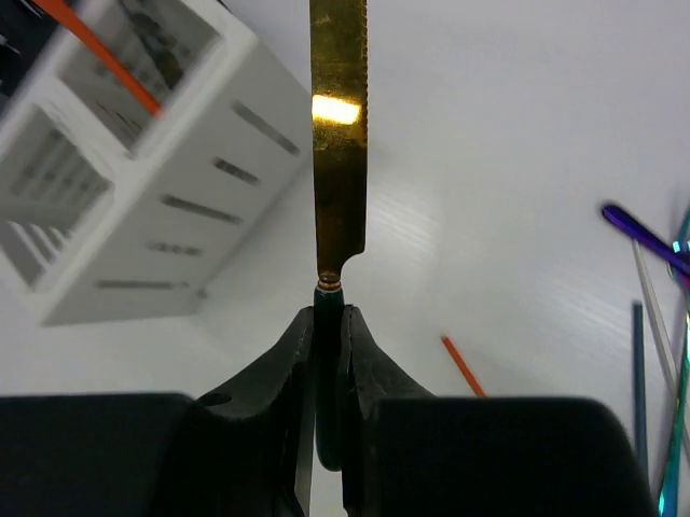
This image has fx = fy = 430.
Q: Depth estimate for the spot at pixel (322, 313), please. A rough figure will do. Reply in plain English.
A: 13 cm or so.
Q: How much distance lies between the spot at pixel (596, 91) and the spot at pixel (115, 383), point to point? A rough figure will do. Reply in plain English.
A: Around 43 cm.
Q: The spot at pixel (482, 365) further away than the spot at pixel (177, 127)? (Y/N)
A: Y
